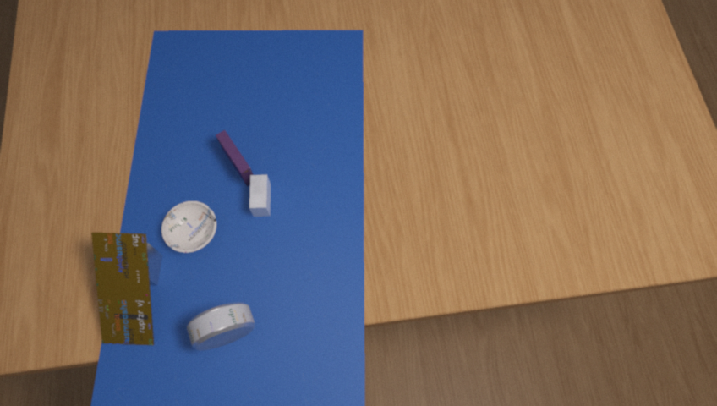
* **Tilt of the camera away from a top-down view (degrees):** 22°
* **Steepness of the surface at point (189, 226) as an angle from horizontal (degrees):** 0°
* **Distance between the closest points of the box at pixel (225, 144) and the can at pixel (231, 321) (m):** 0.193 m
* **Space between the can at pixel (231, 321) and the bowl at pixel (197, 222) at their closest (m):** 0.107 m
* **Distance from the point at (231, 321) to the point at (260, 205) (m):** 0.184 m
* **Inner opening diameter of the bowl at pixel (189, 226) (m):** 0.074 m
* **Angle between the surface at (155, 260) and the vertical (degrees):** 0°
